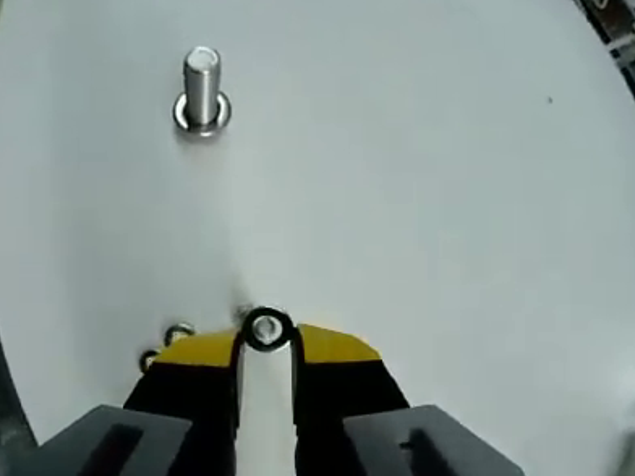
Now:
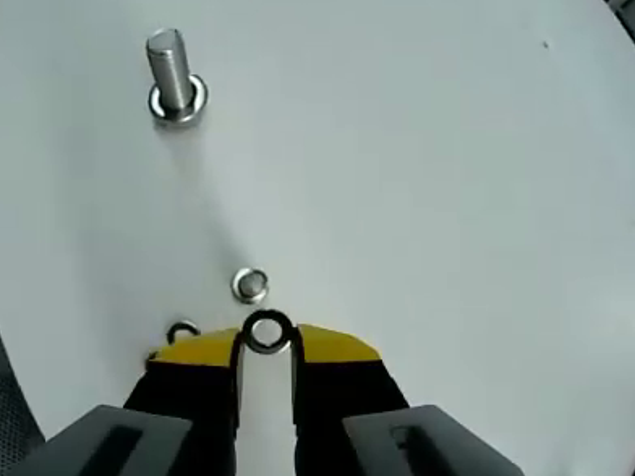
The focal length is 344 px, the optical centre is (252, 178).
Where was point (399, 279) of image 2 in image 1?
[387, 311]
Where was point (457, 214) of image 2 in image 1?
[449, 256]
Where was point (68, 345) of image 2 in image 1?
[64, 337]
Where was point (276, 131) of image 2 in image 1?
[290, 158]
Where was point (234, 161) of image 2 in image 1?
[247, 180]
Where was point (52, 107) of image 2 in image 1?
[74, 100]
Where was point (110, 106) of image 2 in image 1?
[133, 108]
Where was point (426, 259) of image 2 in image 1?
[415, 295]
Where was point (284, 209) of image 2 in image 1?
[289, 233]
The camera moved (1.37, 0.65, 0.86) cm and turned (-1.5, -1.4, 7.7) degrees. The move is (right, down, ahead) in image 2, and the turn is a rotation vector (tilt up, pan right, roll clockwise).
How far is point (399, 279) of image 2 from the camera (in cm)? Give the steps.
In image 1: (387, 311)
Lens distortion: too large to triangulate
Depth by eye ≈ 19.1 cm
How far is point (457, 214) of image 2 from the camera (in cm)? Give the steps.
In image 1: (449, 256)
Lens distortion: too large to triangulate
Depth by eye ≈ 20.7 cm
